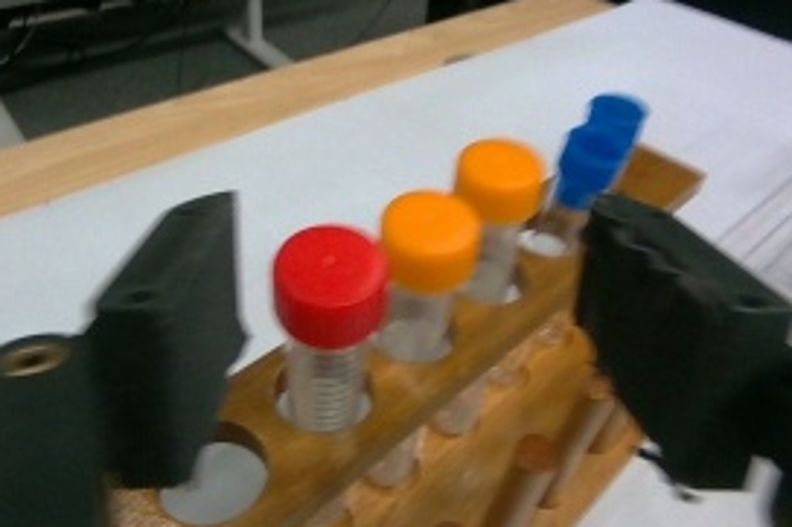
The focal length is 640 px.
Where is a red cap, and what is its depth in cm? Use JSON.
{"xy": [327, 272], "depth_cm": 11.3}
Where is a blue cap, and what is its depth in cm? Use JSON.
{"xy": [589, 161], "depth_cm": 16.3}
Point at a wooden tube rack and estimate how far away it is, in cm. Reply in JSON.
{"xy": [318, 464], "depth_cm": 13.0}
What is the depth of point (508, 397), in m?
0.23
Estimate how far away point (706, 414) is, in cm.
7.1
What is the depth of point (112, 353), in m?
0.07
